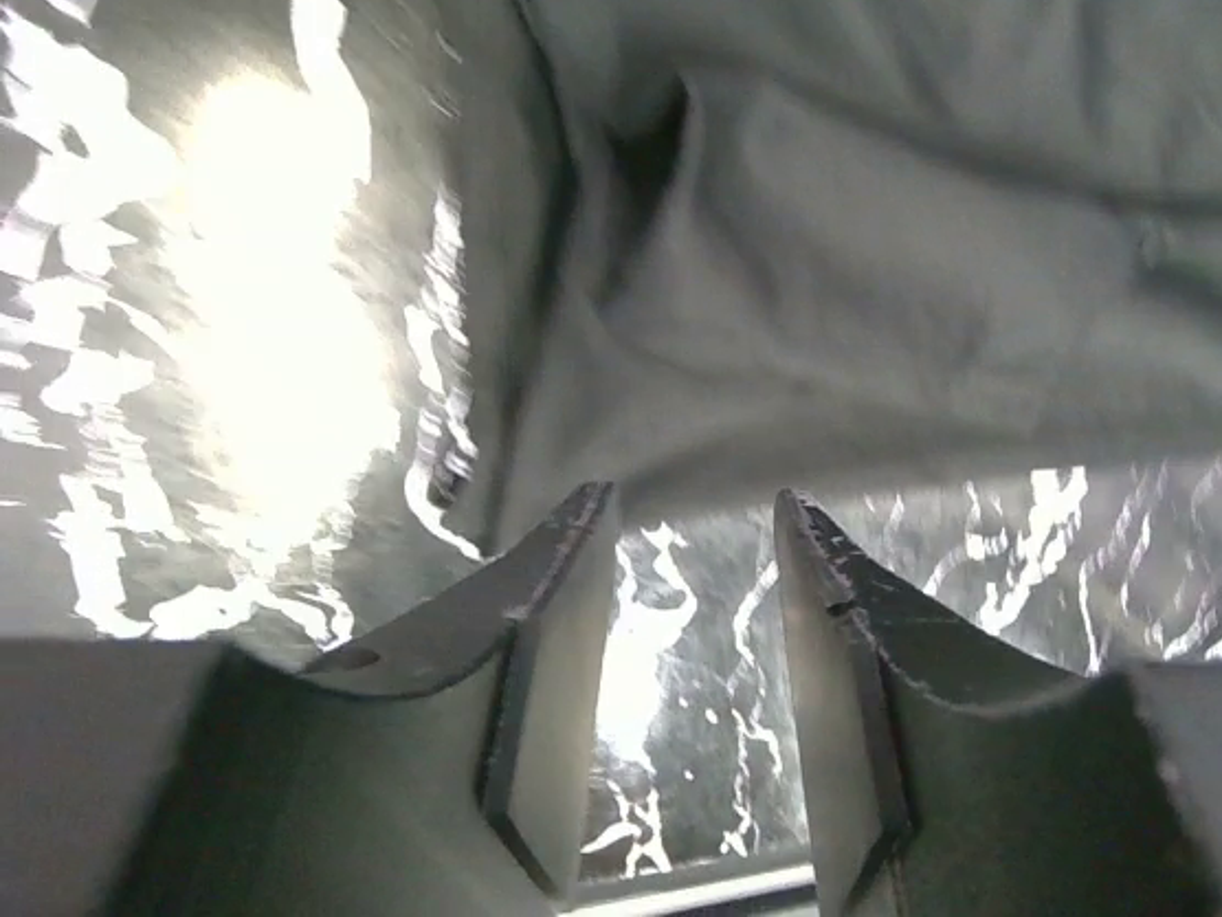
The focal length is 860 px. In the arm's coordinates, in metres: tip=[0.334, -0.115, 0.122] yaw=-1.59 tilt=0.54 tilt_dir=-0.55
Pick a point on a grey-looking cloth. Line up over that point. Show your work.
Grey-looking cloth: at (875, 174)
Spot straight below the gripper: (589, 314)
Gap right in the picture ~ 0.086 m
Gap up in the picture ~ 0.037 m
Picture right, in the arm's axes = (cos(yaw), sin(yaw)) = (cos(-1.59), sin(-1.59)) = (-0.019, -1.000)
Picture up, in the arm's axes = (-sin(yaw), cos(yaw)) = (1.000, -0.019)
Move = gap right * picture right + gap up * picture up = 0.086 * (-0.019, -1.000) + 0.037 * (1.000, -0.019) = (0.035, -0.087) m
New position = tip + move = (0.334, -0.115) + (0.035, -0.087) = (0.369, -0.202) m
Length of the move = sqrt(0.035**2 + (-0.087)**2) = 0.094 m
Already lined up (within 0.02 m)? 0.094 >= 0.02, so no
